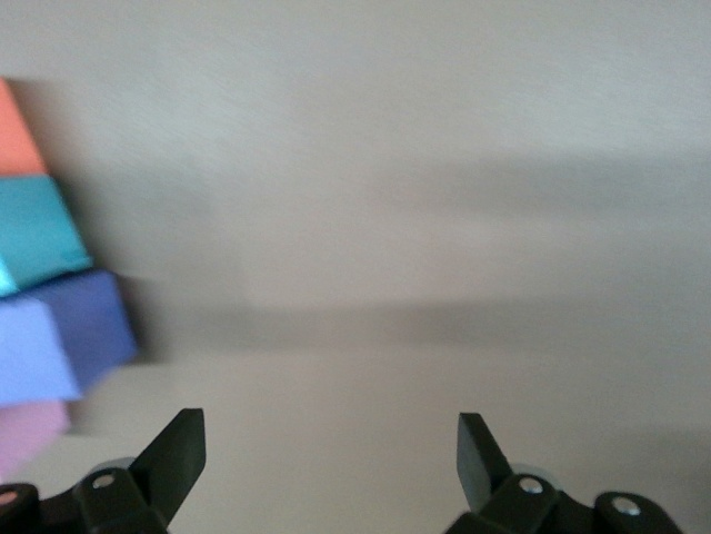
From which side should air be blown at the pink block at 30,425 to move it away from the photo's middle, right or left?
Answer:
Right.
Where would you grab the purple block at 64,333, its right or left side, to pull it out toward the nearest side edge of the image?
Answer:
Left.
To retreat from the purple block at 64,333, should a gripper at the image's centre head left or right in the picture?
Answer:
Right.
